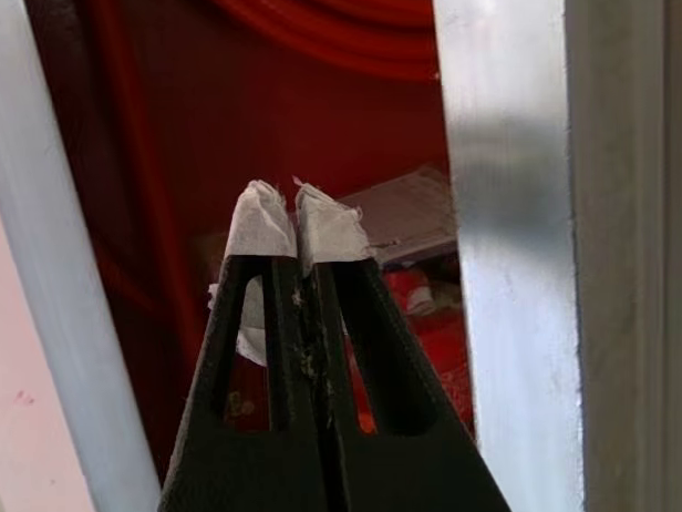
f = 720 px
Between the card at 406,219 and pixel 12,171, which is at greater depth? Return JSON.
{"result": "card at 406,219"}
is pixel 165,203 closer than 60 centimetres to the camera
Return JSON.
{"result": true}
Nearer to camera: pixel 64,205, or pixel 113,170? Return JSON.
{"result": "pixel 64,205"}
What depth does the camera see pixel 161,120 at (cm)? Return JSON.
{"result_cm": 48.3}
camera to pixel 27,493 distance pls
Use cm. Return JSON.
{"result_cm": 54.3}
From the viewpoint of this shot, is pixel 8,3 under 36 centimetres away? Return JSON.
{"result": true}
